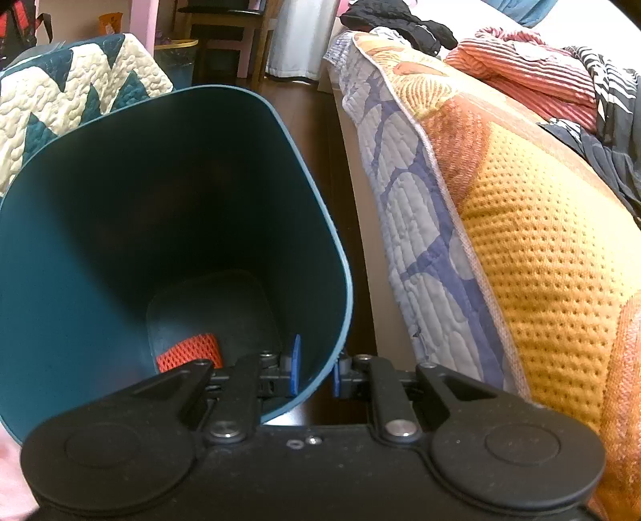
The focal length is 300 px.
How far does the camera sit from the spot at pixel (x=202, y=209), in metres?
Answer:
Approximately 0.268 m.
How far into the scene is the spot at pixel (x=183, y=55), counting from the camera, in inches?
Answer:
I'd say 28.8 in.
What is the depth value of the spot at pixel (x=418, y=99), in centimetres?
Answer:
Close to 23.2 cm.
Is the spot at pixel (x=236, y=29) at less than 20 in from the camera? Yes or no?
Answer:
No
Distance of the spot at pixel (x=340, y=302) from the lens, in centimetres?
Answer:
Around 12.5 cm.
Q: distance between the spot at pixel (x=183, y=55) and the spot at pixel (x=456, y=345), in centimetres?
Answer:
It's about 109.8 cm.
